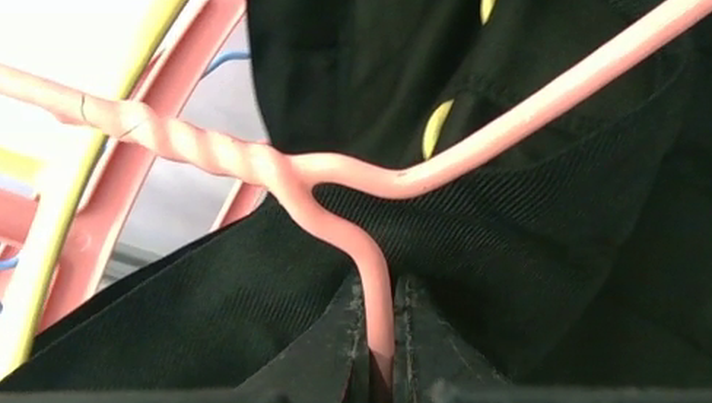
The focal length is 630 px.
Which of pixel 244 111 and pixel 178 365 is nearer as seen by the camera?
pixel 178 365

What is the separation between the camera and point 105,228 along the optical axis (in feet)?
0.728

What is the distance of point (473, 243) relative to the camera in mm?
127

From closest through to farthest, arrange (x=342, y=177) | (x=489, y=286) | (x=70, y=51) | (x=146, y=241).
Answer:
(x=342, y=177)
(x=489, y=286)
(x=70, y=51)
(x=146, y=241)

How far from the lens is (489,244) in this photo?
0.128 m

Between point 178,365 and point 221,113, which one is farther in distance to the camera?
point 221,113

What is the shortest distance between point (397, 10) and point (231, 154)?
0.397ft

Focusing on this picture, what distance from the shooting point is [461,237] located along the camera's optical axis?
0.125 metres

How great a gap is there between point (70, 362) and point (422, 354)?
73 millimetres

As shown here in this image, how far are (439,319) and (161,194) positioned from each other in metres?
0.453

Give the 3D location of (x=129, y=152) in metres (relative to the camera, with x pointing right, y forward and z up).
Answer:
(-0.078, 0.223, 0.017)

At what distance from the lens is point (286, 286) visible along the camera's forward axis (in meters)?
0.126

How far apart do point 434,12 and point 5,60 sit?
1.061ft

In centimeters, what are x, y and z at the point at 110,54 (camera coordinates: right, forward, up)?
(-15.6, 40.6, 9.4)

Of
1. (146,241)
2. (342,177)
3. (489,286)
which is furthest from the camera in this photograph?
(146,241)

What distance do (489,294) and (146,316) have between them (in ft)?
0.231

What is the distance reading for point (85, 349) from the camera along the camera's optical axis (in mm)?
125

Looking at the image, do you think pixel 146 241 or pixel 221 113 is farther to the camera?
pixel 146 241

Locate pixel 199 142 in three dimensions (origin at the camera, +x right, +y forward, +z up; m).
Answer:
(-0.025, 0.104, 0.010)

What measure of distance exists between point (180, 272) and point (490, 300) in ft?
0.215

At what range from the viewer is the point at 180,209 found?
0.532 m

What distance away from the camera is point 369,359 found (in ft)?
0.308

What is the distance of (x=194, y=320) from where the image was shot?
0.416ft
